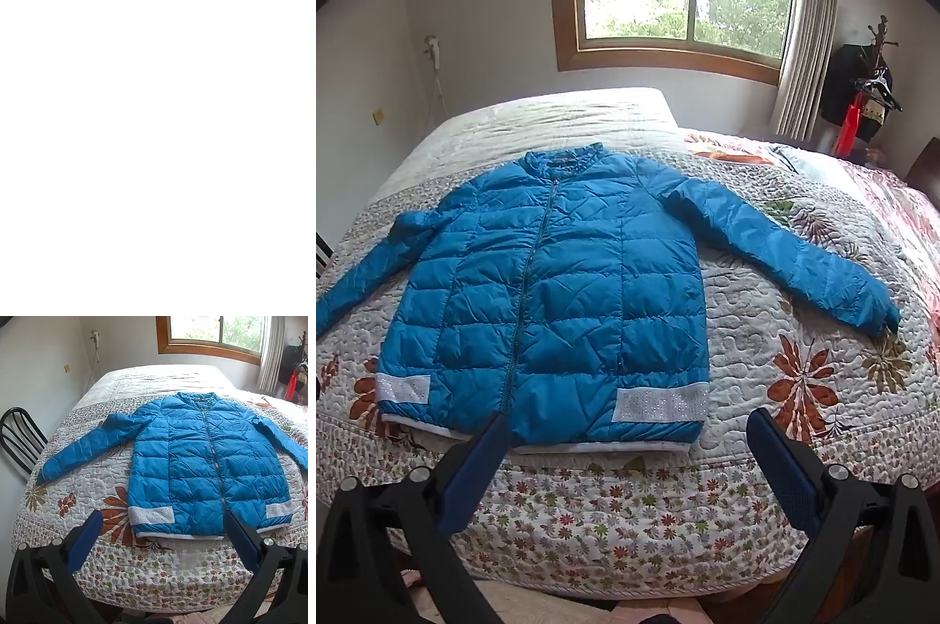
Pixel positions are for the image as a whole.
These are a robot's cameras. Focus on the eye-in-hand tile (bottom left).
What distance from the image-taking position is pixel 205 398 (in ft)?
1.824

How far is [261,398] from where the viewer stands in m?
1.166

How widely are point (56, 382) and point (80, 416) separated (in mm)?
939

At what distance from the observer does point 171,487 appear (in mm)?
334

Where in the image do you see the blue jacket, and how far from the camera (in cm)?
[207,463], 36.2 cm

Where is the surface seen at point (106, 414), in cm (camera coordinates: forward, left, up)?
(59.7, 21.5, 25.1)

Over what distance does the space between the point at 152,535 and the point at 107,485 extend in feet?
0.627

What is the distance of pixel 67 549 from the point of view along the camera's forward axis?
0.066 m

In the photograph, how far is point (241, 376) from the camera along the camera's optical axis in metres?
1.456

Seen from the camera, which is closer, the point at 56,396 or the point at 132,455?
the point at 132,455

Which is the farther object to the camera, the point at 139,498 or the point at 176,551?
the point at 139,498

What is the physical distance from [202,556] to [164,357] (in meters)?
2.021

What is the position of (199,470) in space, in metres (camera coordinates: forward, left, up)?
(0.347, -0.112, -0.001)

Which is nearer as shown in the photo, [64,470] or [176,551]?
[176,551]

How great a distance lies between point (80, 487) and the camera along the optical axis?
0.393 metres

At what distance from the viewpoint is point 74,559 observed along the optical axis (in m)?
0.067

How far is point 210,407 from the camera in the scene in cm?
51.9

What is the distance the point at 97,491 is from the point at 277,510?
1.563 ft

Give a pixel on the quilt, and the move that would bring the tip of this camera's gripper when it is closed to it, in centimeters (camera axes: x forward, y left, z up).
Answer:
(139, 572), offset (11.6, 4.2, -17.4)
